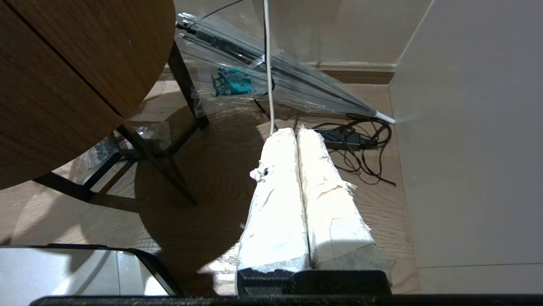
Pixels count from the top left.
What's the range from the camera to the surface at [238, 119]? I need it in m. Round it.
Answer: 0.80 meters
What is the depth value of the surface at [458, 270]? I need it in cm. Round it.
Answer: 50 centimeters
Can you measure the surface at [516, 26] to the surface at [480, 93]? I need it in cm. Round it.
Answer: 10 centimeters
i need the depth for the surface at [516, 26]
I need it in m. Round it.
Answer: 0.37 meters
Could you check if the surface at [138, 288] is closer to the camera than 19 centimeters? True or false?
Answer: false
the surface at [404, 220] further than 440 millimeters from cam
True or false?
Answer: true
